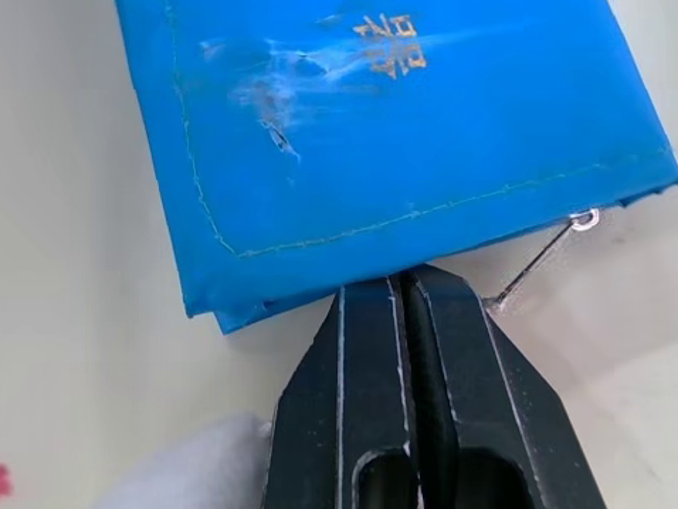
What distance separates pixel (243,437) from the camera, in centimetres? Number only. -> 9.0
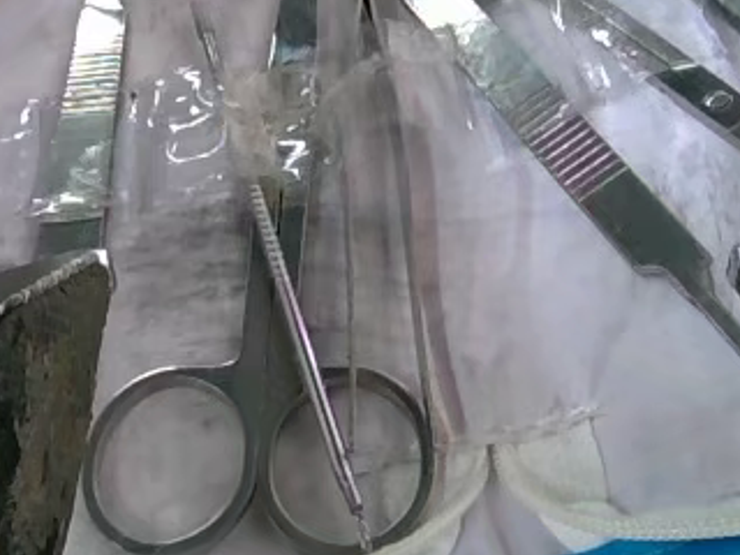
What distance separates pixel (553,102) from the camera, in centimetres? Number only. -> 14.8
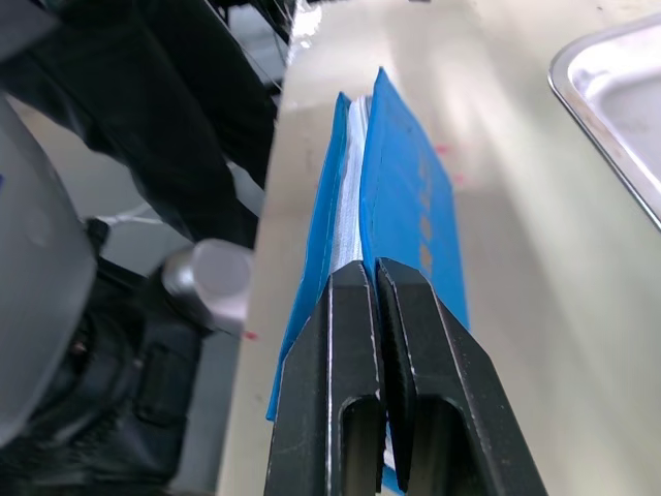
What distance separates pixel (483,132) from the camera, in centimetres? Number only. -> 26.0
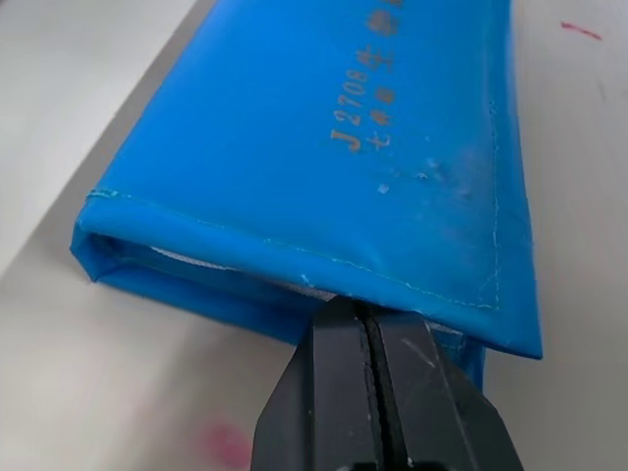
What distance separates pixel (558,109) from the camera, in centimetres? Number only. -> 18.7
